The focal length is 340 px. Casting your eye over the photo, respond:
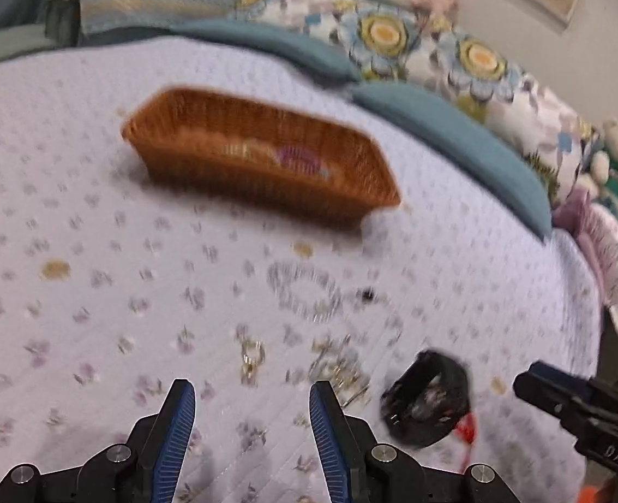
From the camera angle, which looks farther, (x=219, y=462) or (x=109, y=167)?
(x=109, y=167)

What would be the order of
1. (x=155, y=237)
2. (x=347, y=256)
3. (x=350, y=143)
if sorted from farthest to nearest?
(x=350, y=143) → (x=347, y=256) → (x=155, y=237)

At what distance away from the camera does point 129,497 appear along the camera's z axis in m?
0.052

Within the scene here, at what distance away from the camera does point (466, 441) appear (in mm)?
213

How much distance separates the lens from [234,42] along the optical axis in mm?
900

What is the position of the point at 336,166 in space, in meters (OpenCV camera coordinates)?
(0.041, -0.119, 0.463)

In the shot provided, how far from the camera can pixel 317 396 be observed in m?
0.109

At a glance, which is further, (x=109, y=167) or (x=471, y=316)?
(x=471, y=316)

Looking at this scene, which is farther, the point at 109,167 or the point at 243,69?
the point at 243,69

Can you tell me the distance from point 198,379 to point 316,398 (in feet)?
0.330

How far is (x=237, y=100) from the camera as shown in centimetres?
41.6

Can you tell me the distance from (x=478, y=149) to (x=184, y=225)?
76.0cm

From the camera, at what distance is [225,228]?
0.986 ft

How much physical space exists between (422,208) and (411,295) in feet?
0.730

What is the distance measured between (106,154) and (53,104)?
21.7cm

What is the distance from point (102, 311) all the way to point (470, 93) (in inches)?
41.84

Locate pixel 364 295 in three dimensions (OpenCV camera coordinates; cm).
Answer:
(5.0, 3.8, 30.3)

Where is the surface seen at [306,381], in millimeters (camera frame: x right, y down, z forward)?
(0, 84, 210)

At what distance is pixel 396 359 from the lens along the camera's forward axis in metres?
0.260

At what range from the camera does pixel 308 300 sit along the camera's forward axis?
0.892ft

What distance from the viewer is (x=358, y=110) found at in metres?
0.808

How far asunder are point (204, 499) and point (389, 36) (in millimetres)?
1224

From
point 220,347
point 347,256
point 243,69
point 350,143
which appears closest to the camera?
point 220,347
